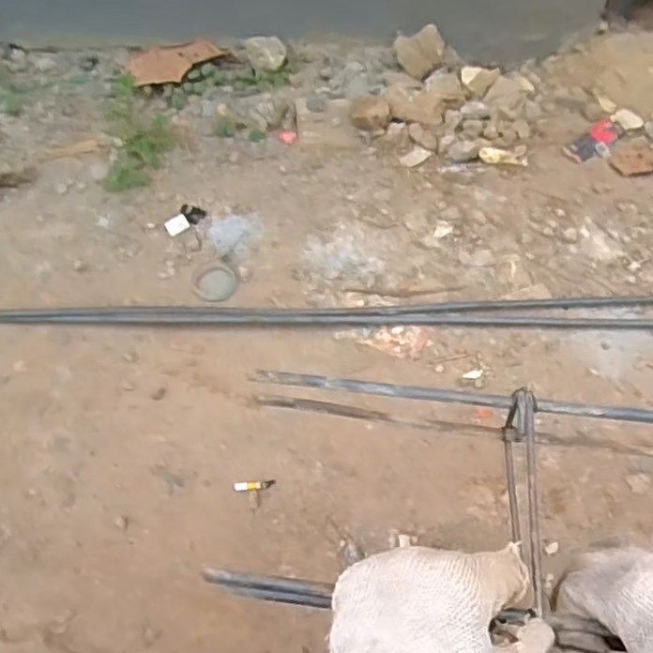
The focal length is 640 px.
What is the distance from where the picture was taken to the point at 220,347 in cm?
78.9

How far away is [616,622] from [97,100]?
1042 millimetres

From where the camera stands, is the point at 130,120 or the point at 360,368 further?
the point at 130,120

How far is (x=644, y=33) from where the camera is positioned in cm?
108.1

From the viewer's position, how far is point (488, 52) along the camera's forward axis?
3.482ft

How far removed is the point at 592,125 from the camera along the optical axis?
992 millimetres

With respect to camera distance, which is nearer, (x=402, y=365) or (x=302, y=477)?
(x=302, y=477)

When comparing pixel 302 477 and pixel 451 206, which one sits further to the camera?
pixel 451 206

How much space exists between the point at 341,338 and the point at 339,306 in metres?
0.044

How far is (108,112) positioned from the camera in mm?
1034

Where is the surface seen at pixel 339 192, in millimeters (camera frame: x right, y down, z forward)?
(18, -190, 903)

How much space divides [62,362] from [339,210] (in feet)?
1.345

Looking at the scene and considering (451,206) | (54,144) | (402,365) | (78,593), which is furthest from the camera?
(54,144)

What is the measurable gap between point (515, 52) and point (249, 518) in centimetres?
85.8

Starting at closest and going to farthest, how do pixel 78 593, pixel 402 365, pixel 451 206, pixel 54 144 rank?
pixel 78 593 → pixel 402 365 → pixel 451 206 → pixel 54 144

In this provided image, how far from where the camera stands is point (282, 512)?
68.2cm

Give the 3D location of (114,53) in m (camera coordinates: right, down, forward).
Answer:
(-0.376, -0.485, 1.131)

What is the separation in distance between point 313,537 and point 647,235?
23.99 inches

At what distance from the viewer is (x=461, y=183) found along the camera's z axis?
92.7cm

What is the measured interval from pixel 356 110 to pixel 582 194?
14.38 inches

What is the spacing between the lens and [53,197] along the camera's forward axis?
941 mm

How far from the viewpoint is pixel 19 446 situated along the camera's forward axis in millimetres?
726

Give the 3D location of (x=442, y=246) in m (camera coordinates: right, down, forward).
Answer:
(0.158, -0.109, 0.865)
